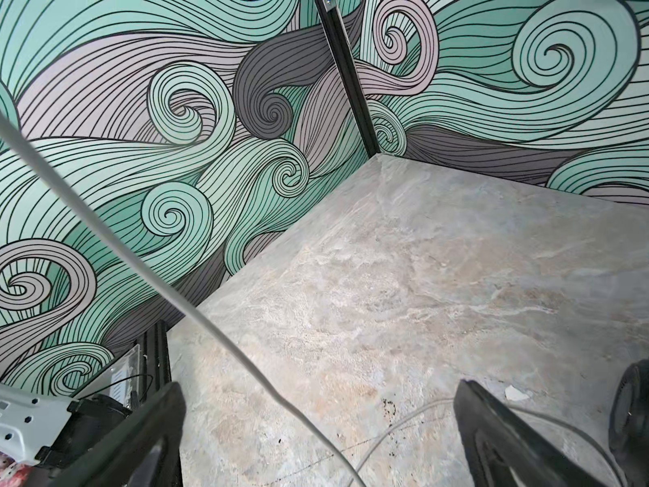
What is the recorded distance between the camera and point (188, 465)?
1.343ft

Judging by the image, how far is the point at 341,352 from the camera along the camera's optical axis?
1.400ft

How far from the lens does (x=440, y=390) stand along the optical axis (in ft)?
1.112

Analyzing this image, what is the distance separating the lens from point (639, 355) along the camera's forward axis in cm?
28.6

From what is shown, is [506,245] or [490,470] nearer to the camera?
[490,470]

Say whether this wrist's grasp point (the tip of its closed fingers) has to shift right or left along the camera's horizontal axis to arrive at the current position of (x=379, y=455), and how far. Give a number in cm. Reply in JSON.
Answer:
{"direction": "right", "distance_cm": 6.6}

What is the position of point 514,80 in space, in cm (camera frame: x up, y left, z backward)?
(24.2, -30.0, -43.7)

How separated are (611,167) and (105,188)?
873 millimetres

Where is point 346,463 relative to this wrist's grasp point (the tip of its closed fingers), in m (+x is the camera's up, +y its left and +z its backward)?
(-0.189, -0.028, -0.225)

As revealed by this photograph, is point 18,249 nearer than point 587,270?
No

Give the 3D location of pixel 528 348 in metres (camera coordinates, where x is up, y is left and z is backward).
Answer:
(-0.116, -0.240, -0.330)

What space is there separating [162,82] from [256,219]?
0.344 metres

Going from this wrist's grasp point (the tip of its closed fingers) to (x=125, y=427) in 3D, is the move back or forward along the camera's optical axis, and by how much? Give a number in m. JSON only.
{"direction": "back", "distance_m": 0.025}

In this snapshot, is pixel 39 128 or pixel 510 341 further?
pixel 39 128

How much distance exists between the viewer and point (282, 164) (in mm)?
722

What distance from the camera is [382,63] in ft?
2.033

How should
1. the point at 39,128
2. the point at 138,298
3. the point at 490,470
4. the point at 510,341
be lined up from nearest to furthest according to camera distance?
1. the point at 490,470
2. the point at 510,341
3. the point at 39,128
4. the point at 138,298

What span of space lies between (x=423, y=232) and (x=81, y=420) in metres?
0.581

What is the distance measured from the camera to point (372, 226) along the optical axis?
0.591m

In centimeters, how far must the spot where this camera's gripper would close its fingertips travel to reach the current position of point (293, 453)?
33.9

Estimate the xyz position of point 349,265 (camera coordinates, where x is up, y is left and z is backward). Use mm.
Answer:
(-41, -49, -545)

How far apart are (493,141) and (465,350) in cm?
37.9

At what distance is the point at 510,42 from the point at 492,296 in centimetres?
35.3

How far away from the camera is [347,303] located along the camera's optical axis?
0.485 metres

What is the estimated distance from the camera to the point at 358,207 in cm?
65.7

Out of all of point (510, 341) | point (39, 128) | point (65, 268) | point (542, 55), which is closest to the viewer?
point (510, 341)

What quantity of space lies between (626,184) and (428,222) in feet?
0.889
